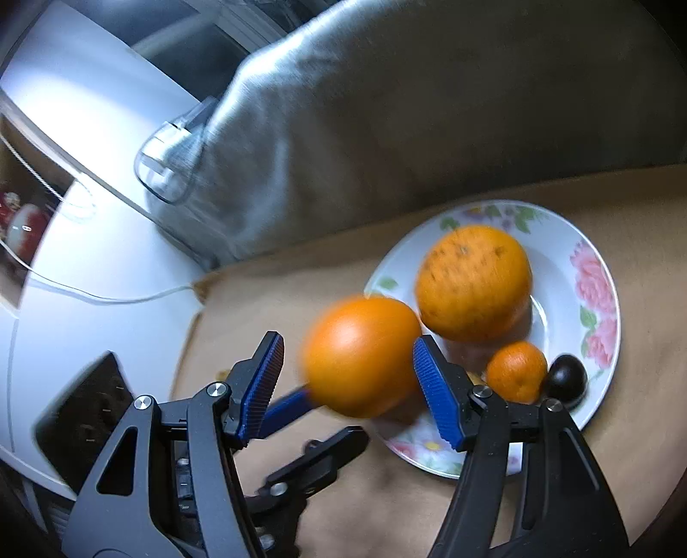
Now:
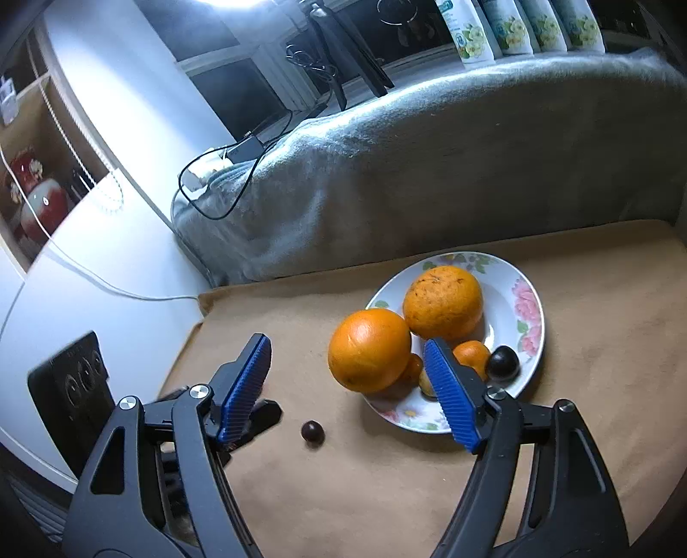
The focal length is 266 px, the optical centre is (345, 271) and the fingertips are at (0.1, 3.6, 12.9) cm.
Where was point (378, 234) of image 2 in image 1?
[370, 185]
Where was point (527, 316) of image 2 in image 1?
[595, 302]
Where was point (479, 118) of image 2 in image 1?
[493, 5]
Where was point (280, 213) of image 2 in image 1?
[245, 179]
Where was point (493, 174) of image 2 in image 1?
[527, 86]
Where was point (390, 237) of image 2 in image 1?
[389, 187]
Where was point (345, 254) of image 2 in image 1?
[334, 217]
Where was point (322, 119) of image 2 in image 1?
[267, 48]
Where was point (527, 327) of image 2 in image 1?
[596, 319]
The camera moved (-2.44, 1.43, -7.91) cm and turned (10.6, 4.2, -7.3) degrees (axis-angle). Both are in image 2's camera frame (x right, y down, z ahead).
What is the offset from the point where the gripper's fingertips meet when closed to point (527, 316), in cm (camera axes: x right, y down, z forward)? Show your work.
In image 1: (595, 302)
Lens distortion: too large to triangulate
Depth by eye ~ 17.8 cm
Right of the camera ~ 15.0 cm
Down from the camera ~ 3.7 cm
From the fingertips = (right, down, depth) - fingertips = (15.0, 3.7, 17.8) - (0.1, 3.6, 12.9) = (14.9, 0.1, 4.9) cm
Would the fingertips close on that exact spot? no
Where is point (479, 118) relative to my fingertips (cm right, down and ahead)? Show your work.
In image 1: (493, 5)
Lens distortion: too large to triangulate
Depth by eye ~ 17.0 cm
Right of the camera ~ 11.0 cm
Down from the camera ~ -12.5 cm
From the fingertips = (right, down, depth) - fingertips = (11.0, -12.5, 17.0) - (0.1, 3.6, 12.9) = (10.9, -16.1, 4.1) cm
Would the fingertips close on that exact spot? no
